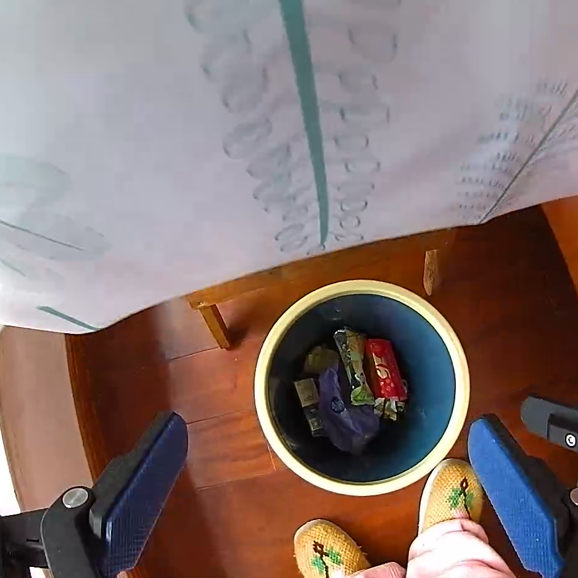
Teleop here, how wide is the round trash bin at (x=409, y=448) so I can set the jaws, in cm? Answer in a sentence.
To fit around the round trash bin at (x=409, y=448), the fingers should spread 23.3 cm.
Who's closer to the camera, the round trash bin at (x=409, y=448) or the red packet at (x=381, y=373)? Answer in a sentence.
In this photo, of the round trash bin at (x=409, y=448) and the red packet at (x=381, y=373), the one closer to the camera is the round trash bin.
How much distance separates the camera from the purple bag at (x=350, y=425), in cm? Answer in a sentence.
The purple bag at (x=350, y=425) is at a depth of 50.7 cm.
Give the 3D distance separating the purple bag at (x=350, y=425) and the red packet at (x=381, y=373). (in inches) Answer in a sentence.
Measured point to point, the purple bag at (x=350, y=425) and the red packet at (x=381, y=373) are 3.3 in apart.
